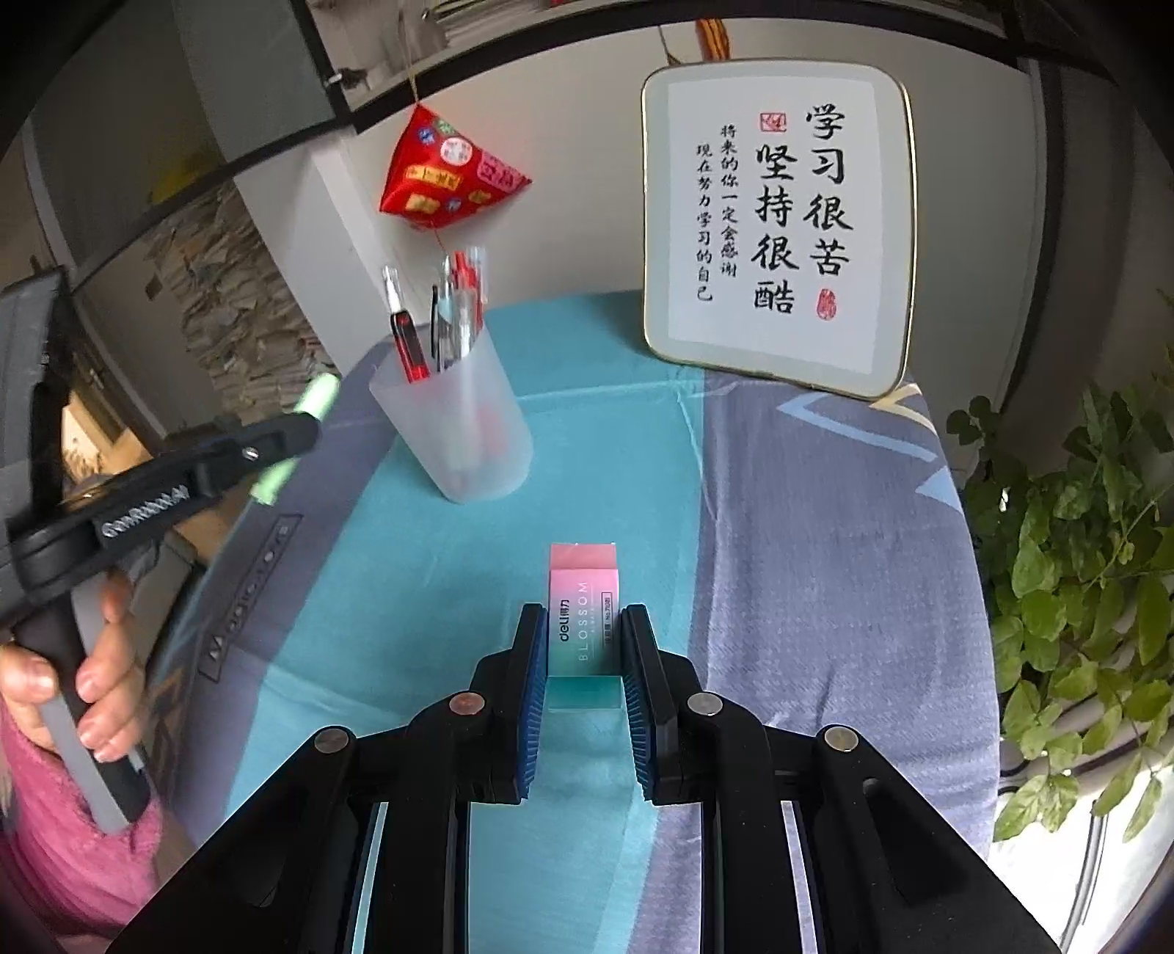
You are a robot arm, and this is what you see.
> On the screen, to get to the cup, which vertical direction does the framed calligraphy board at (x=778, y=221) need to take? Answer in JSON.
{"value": "down"}
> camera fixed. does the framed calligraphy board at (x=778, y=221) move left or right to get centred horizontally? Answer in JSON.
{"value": "left"}
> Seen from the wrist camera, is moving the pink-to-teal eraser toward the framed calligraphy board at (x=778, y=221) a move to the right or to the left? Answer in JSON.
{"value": "right"}
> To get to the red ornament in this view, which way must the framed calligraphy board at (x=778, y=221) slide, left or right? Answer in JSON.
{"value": "left"}
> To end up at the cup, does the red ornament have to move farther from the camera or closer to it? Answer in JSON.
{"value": "closer"}
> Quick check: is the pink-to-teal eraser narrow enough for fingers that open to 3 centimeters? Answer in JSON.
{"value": true}
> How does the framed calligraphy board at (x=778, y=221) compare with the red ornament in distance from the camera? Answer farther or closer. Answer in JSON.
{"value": "closer"}
